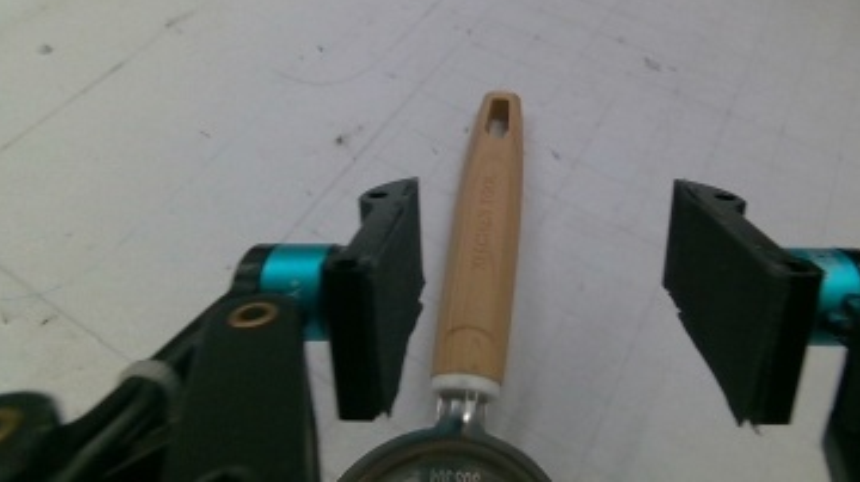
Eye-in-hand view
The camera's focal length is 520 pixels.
### the handle how wide
Give it in centimetres. Return JSON.
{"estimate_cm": 2.2}

